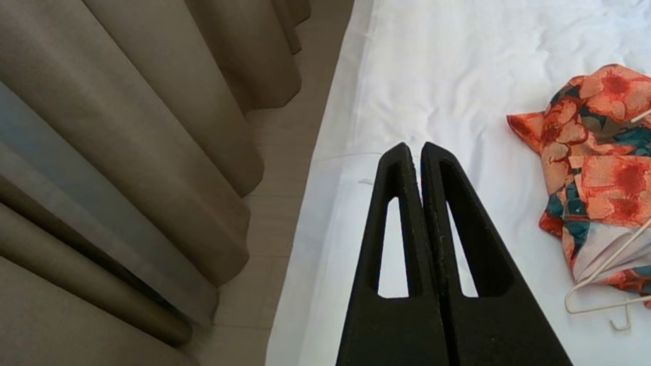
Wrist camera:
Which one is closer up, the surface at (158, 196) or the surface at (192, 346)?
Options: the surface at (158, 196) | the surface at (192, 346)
the surface at (158, 196)

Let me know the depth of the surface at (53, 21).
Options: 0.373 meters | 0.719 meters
0.719 meters

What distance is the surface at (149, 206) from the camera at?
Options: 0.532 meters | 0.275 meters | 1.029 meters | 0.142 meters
1.029 meters

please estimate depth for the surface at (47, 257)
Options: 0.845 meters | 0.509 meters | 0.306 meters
0.845 meters

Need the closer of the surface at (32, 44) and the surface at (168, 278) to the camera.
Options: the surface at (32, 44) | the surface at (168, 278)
the surface at (32, 44)

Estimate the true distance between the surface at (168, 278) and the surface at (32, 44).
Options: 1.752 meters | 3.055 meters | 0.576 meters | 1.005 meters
0.576 meters

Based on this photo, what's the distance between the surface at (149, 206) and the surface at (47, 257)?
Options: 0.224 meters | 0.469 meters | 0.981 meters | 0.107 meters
0.224 meters

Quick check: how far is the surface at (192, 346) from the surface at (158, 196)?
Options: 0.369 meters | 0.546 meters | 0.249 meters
0.546 meters

